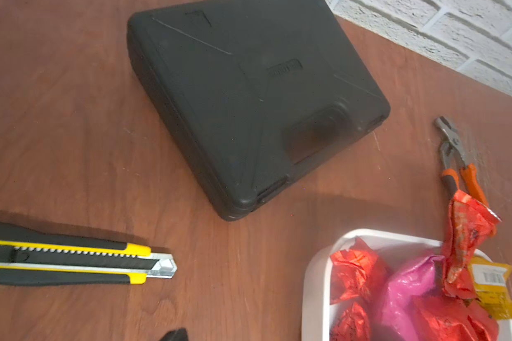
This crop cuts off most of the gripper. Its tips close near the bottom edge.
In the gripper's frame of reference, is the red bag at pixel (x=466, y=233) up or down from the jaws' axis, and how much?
Down: 85 mm.
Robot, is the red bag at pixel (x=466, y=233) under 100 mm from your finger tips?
Nope.
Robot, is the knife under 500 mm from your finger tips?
Yep.
